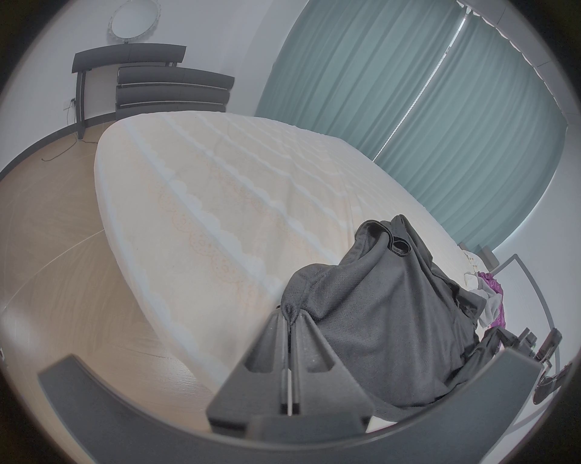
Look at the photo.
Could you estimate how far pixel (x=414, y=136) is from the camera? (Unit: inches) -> 41.0 inches
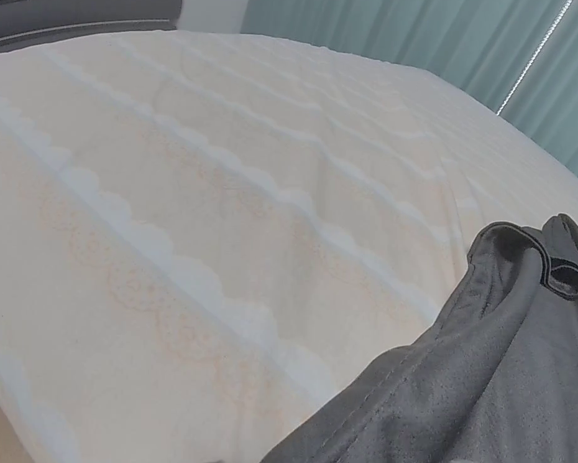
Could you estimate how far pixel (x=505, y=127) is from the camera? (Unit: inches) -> 35.0 inches
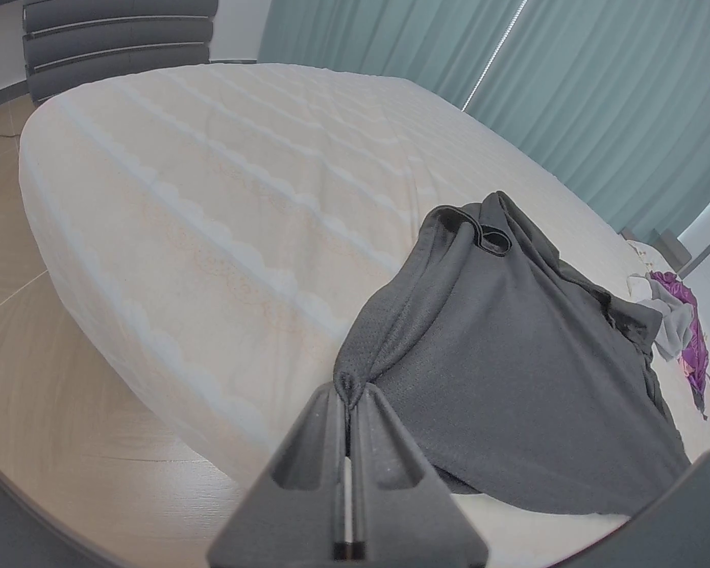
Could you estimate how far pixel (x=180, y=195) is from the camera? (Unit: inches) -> 6.7 inches
